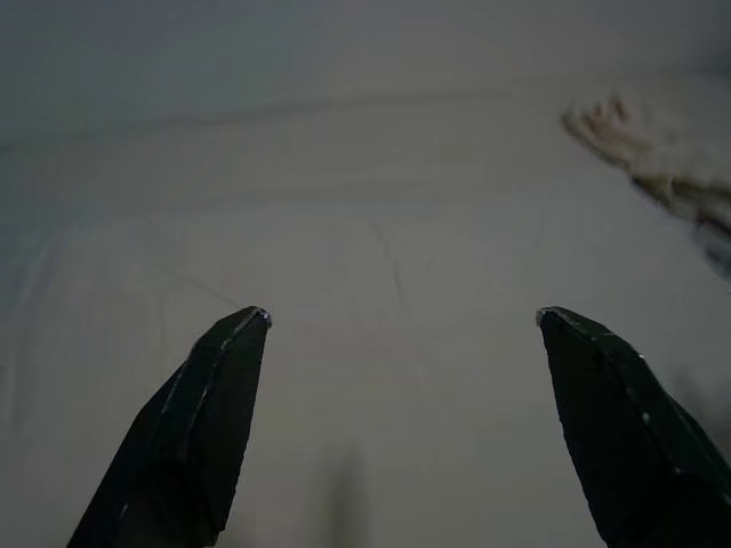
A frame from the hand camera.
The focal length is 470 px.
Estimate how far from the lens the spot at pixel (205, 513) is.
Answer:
7.2 cm
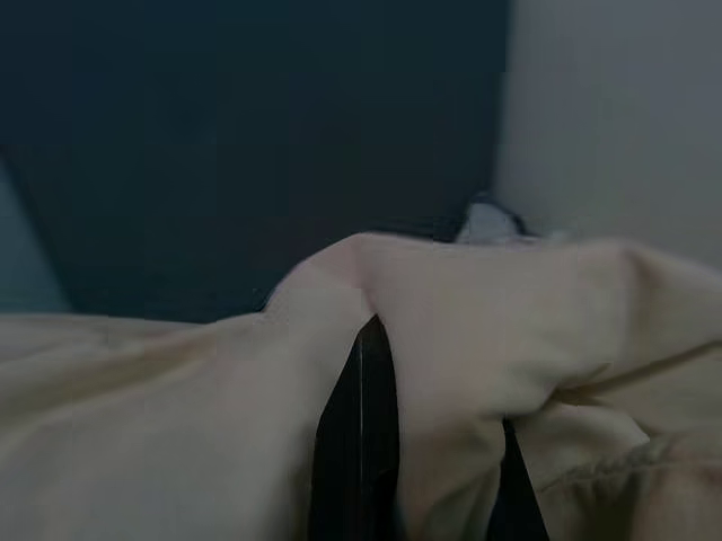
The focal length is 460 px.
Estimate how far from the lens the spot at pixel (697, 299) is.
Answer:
9.0 cm
